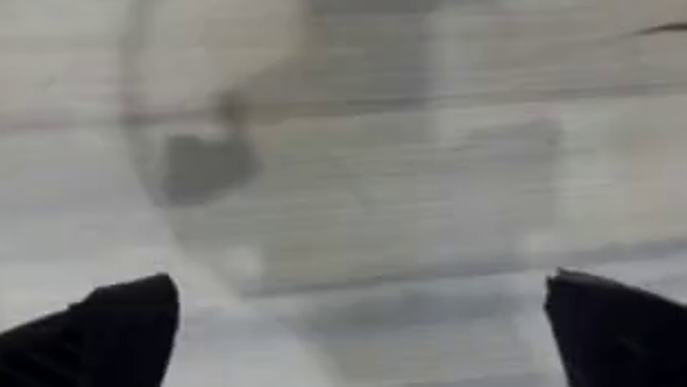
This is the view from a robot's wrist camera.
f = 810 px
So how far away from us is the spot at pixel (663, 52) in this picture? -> 41 centimetres
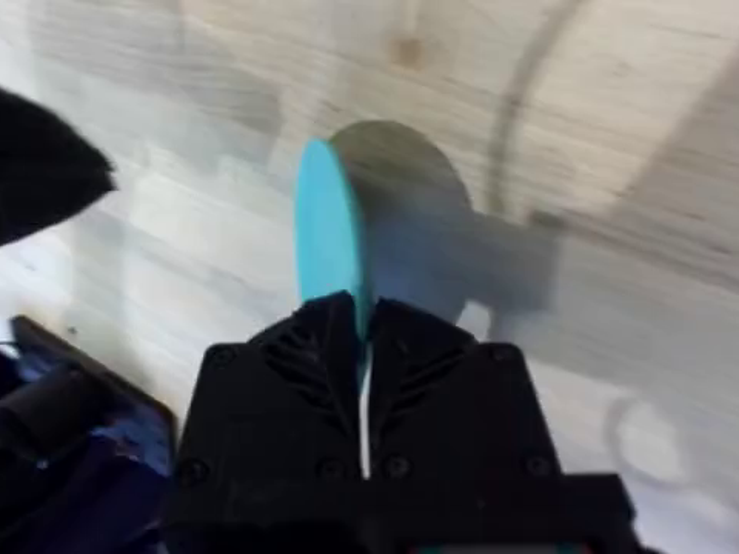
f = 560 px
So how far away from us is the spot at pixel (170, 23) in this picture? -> 27 centimetres
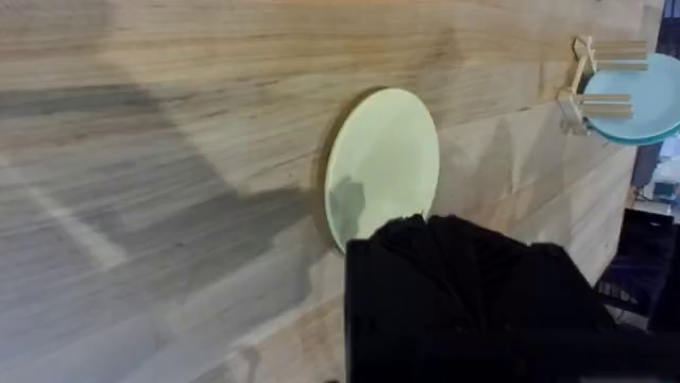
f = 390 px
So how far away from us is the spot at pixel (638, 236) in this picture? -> 158 centimetres
